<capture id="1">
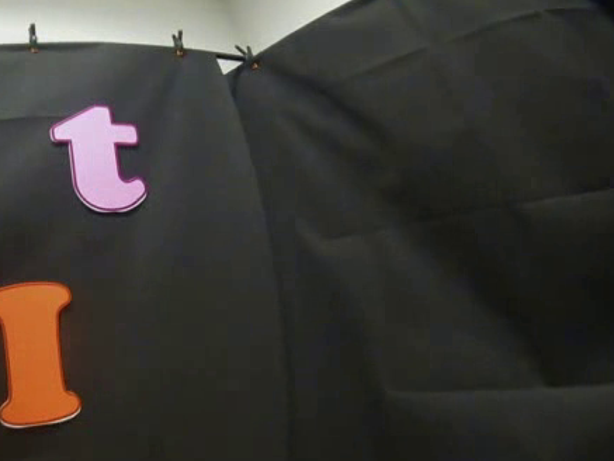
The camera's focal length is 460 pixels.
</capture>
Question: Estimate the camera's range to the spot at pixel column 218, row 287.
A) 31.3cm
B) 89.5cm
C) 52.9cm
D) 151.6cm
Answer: C) 52.9cm

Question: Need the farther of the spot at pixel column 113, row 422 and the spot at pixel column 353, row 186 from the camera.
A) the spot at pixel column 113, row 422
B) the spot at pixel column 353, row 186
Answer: B) the spot at pixel column 353, row 186

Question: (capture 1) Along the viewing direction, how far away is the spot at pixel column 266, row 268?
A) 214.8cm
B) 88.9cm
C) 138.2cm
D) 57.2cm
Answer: D) 57.2cm

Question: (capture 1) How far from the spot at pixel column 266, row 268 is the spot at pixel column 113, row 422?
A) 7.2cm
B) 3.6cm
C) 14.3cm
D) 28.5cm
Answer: D) 28.5cm

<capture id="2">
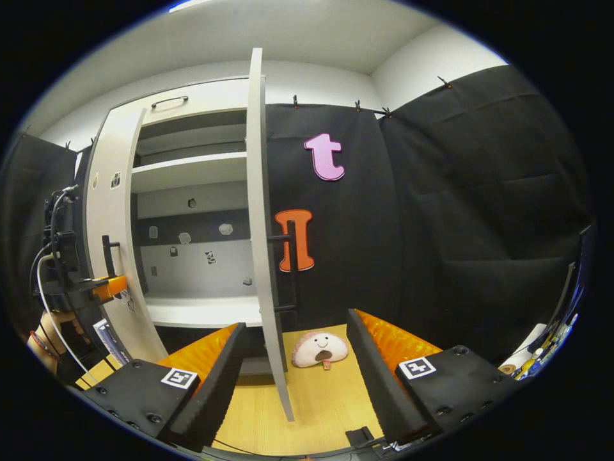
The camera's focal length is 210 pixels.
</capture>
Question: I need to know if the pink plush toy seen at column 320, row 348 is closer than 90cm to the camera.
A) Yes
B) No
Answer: A) Yes

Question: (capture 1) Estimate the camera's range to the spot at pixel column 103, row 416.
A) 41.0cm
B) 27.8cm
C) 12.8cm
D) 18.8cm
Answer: A) 41.0cm

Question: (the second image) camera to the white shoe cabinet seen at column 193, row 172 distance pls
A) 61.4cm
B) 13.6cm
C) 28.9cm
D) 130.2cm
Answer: C) 28.9cm

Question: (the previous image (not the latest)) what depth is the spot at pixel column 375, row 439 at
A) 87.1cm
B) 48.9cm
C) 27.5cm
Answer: B) 48.9cm

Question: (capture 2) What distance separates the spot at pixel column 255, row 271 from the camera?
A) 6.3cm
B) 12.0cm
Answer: B) 12.0cm

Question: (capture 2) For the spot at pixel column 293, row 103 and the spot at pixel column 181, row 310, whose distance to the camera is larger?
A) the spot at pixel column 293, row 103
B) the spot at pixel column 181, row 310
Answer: A) the spot at pixel column 293, row 103

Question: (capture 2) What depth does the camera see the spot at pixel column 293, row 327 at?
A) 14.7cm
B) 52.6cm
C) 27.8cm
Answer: B) 52.6cm

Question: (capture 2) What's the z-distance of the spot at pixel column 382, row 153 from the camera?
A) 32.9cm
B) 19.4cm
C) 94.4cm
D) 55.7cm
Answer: D) 55.7cm

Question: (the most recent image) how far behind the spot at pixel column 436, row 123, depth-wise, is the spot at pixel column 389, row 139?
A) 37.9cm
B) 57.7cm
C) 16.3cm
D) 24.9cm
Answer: C) 16.3cm

